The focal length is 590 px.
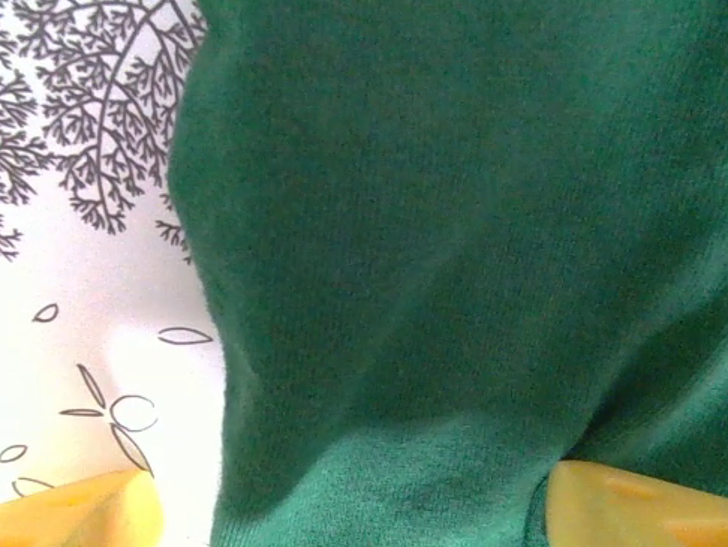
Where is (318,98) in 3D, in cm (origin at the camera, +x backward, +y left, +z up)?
(-6.7, 0.5, 2.0)

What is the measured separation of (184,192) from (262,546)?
5.2 centimetres

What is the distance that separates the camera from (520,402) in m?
0.081

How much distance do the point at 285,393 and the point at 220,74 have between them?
0.040m

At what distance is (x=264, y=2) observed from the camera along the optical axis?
6.4 cm

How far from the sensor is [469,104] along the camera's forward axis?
6.9cm

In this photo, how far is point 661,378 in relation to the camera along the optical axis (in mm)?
82

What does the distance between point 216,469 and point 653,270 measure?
7.0 cm

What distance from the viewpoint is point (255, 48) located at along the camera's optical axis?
0.214 feet

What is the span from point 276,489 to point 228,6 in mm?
62

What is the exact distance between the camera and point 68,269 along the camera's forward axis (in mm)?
79

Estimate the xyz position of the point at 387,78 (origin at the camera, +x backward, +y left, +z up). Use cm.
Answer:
(-6.8, -0.3, 2.3)

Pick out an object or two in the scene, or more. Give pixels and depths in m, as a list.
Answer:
- dark green t-shirt [481, 216]: 0.075 m
- leaf-patterned bench [3, 216]: 0.076 m

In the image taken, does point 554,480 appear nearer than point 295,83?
No

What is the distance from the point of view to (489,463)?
8.2cm

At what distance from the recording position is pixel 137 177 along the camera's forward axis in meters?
0.076
